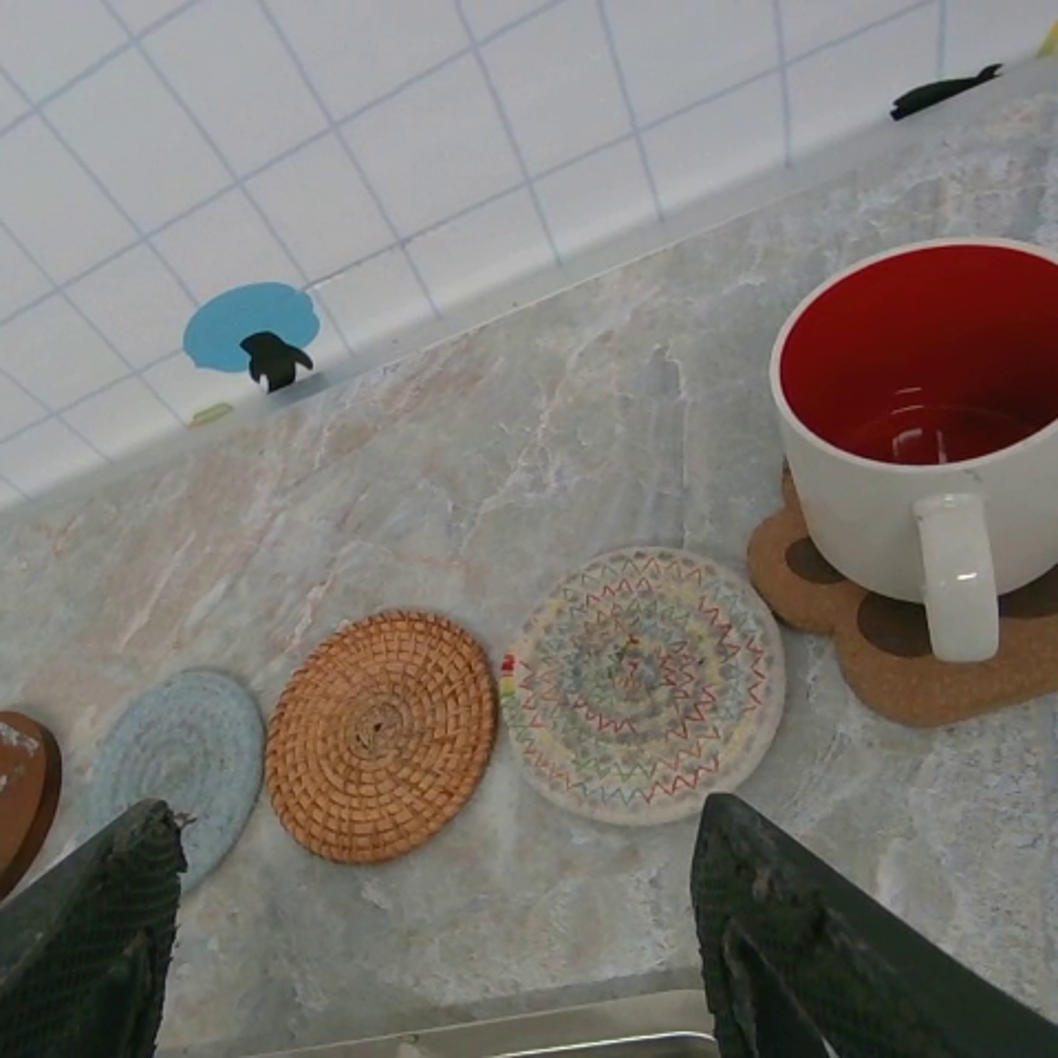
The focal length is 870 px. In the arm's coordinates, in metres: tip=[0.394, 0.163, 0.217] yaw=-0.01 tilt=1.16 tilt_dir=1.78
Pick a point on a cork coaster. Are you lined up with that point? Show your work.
Cork coaster: pixel (1050, 640)
Spot straight below the gripper: (776, 1052)
Error right in the picture ≈ 0.105 m
Error up in the picture ≈ 0.101 m
Picture right, in the arm's axes = (cos(yaw), sin(yaw)) = (cos(-0.01), sin(-0.01)) = (1.000, -0.010)
Picture up, in the arm's axes = (-sin(yaw), cos(yaw)) = (0.010, 1.000)
Move = error right * picture right + error up * picture up = 0.105 * (1.000, -0.010) + 0.101 * (0.010, 1.000) = (0.106, 0.100) m
Goal = tip + move = (0.394, 0.163) + (0.106, 0.100) = (0.500, 0.263) m
Length of the move = sqrt(0.106^2 + 0.100^2) = 0.146 m
Lined up (within 0.02 m)? 0.146 >= 0.02, so no
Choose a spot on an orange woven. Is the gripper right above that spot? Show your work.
Orange woven: pixel (382, 735)
Spot straight below the gripper: (776, 1052)
Error right in the picture ≈ -0.125 m
Error up in the picture ≈ 0.119 m
Picture right, in the arm's axes = (cos(yaw), sin(yaw)) = (cos(-0.01), sin(-0.01)) = (1.000, -0.010)
Picture up, in the arm's axes = (-sin(yaw), cos(yaw)) = (0.010, 1.000)
Move = error right * picture right + error up * picture up = -0.125 * (1.000, -0.010) + 0.119 * (0.010, 1.000) = (-0.124, 0.120) m
Goal = tip + move = (0.394, 0.163) + (-0.124, 0.120) = (0.270, 0.283) m
Length of the move = sqrt((-0.124)^2 + 0.120^2) = 0.173 m
Lined up (within 0.02 m)? 0.173 >= 0.02, so no
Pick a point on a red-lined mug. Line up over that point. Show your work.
Red-lined mug: pixel (940, 422)
Spot straight below the gripper: (776, 1052)
Error right in the picture ≈ 0.103 m
Error up in the picture ≈ 0.183 m
Picture right, in the arm's axes = (cos(yaw), sin(yaw)) = (cos(-0.01), sin(-0.01)) = (1.000, -0.010)
Picture up, in the arm's axes = (-sin(yaw), cos(yaw)) = (0.010, 1.000)
Move = error right * picture right + error up * picture up = 0.103 * (1.000, -0.010) + 0.183 * (0.010, 1.000) = (0.105, 0.182) m
Goal = tip + move = (0.394, 0.163) + (0.105, 0.182) = (0.499, 0.345) m
Length of the move = sqrt(0.105^2 + 0.182^2) = 0.210 m
Lined up already (within 0.02 m)? 0.210 >= 0.02, so no
